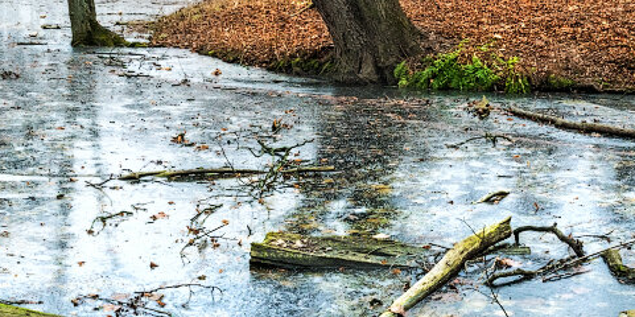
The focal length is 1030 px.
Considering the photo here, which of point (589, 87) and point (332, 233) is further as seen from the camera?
point (589, 87)

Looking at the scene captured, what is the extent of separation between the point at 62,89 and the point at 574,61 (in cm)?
690

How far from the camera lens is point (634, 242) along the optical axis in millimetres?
6183

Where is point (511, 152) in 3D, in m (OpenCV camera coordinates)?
(1.76, -0.05, 9.32)

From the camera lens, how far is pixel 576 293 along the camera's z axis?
528 centimetres

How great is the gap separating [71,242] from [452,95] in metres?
7.93

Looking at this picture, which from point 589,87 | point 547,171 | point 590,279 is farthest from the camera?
point 589,87

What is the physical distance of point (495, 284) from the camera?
5.44 m

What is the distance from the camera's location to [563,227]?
21.5ft

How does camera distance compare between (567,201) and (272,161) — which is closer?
(567,201)

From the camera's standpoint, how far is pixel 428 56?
47.6 feet

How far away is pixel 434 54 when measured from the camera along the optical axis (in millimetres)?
14504

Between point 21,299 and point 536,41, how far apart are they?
1109 centimetres

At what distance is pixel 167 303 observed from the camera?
5251mm

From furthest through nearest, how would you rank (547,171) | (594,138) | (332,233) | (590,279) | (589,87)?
1. (589,87)
2. (594,138)
3. (547,171)
4. (332,233)
5. (590,279)

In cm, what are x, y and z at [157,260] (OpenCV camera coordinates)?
(-89, 57, 595)

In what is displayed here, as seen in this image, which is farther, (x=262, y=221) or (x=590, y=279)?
(x=262, y=221)

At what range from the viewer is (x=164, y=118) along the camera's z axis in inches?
444

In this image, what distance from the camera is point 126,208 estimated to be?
713cm

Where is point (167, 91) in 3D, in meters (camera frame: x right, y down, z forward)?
(-1.93, -0.87, 13.52)

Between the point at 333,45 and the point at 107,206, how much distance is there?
9.08 meters

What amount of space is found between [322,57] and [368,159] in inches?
275

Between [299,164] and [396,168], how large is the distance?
0.82 m
